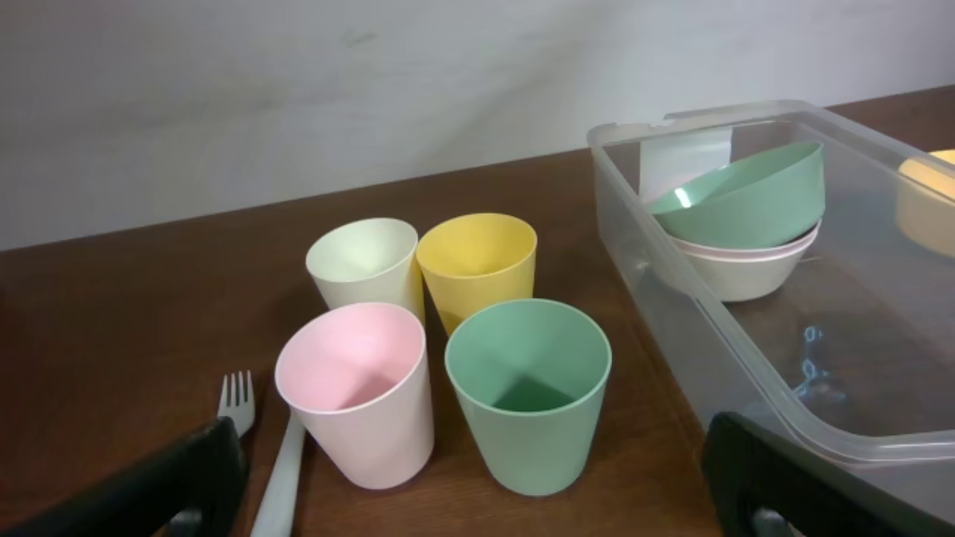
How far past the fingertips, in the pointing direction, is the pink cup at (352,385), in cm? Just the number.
15.7
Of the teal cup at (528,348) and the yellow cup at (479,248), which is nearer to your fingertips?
teal cup
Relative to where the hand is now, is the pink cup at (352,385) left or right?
left
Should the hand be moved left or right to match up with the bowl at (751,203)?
right
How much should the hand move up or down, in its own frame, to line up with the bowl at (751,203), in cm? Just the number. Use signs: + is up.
-2.1
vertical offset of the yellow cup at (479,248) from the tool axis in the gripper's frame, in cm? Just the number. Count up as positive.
-6.6
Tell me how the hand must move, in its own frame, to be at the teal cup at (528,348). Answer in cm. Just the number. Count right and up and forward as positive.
[2.8, -8.5, 15.1]
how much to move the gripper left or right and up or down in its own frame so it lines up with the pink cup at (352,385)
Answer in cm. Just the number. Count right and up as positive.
[-7.5, -11.6]
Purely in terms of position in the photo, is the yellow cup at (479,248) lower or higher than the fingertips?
Higher
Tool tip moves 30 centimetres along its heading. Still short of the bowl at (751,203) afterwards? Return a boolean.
False
